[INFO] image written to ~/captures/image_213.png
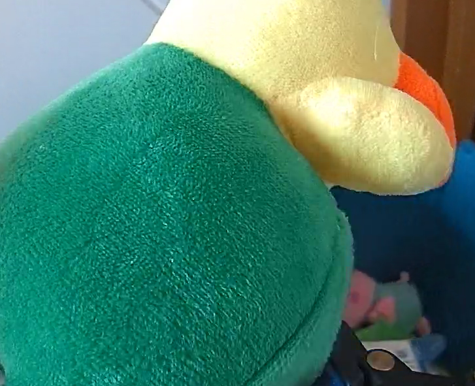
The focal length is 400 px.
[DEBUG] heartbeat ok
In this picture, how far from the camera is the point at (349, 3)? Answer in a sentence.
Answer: It's 9.7 cm away.
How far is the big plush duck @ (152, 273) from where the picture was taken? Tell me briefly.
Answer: 6.5 cm, roughly.
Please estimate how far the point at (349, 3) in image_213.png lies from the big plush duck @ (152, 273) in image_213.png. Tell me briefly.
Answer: Close to 8.4 cm.
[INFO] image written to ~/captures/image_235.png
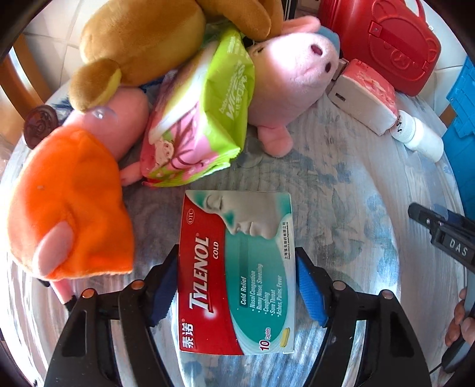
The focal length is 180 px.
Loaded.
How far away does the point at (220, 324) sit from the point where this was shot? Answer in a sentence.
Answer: The depth is 8.3 cm.
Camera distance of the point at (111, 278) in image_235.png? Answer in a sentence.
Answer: I'd say 11.3 cm.
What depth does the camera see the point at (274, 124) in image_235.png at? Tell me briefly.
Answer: Maybe 12.8 cm.
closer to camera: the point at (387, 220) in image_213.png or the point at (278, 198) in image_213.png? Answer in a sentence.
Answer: The closer one is the point at (278, 198) in image_213.png.
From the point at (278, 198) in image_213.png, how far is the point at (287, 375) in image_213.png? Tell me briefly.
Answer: Roughly 3.5 cm.
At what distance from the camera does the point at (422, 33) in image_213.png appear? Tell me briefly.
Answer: Maybe 68.0 cm.
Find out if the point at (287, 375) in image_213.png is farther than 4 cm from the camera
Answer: yes
